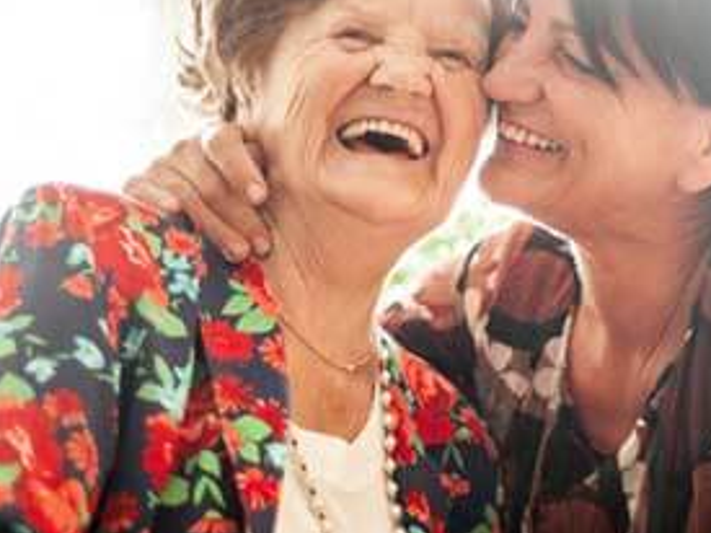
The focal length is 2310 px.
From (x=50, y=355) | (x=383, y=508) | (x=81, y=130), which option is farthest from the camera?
(x=81, y=130)

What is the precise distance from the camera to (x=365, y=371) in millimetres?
1737

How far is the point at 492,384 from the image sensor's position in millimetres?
1932

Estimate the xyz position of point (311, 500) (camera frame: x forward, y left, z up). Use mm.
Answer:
(1618, 30, -163)

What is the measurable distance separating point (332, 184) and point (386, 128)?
57 millimetres

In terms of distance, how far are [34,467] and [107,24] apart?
2.41 m

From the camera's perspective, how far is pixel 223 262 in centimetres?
163

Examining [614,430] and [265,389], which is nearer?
[265,389]

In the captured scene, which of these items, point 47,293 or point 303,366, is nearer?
point 47,293

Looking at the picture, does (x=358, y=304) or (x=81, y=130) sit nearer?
(x=358, y=304)

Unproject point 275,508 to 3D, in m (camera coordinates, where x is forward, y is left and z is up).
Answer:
(1.54, 0.05, -0.16)

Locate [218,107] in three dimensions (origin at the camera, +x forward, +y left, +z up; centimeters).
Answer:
(180, 11, 12)

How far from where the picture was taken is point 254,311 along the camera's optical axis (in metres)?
1.60

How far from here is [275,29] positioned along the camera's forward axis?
1.72 meters

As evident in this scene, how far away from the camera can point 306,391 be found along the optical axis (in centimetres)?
168

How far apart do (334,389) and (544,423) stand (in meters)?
0.25

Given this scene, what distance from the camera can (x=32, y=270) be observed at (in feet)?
4.73

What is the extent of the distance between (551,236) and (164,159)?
479 millimetres

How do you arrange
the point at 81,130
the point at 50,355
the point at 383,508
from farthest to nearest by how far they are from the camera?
the point at 81,130
the point at 383,508
the point at 50,355

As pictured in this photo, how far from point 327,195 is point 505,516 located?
13.7 inches

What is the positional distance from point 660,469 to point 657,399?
0.06 m

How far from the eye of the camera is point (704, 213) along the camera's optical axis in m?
1.90

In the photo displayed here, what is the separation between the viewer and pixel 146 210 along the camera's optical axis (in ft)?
5.18
